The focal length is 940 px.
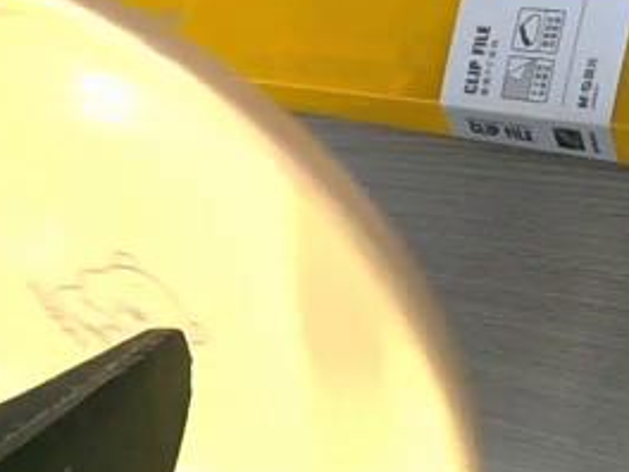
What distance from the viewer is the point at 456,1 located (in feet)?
1.151

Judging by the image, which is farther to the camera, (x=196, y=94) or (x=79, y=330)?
(x=79, y=330)

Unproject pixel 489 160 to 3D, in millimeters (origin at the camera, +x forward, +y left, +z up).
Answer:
(355, -68, 29)

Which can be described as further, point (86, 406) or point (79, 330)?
point (79, 330)

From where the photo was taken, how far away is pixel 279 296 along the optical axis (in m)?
0.200

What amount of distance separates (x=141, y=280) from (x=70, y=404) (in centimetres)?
11.2

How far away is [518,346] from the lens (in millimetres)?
340

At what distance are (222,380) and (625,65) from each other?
0.172m

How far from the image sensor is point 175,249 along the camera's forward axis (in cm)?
21.1

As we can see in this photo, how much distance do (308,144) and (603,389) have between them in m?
0.203

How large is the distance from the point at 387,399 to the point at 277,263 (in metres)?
0.036

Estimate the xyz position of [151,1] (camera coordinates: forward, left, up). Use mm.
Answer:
(464, 76, 112)

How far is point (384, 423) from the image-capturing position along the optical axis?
0.200 m

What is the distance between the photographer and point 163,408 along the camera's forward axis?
144 mm

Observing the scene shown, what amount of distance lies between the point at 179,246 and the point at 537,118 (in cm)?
15.9

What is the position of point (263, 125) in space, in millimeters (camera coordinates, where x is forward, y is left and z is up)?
(149, 8, 17)

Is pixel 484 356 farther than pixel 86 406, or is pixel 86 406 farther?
pixel 484 356

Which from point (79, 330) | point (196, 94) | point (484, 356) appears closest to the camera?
point (196, 94)

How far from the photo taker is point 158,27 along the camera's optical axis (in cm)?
15.6

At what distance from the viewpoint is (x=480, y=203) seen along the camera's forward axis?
14.01 inches

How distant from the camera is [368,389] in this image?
0.652 feet

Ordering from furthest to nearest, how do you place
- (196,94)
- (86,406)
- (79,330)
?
1. (79,330)
2. (196,94)
3. (86,406)
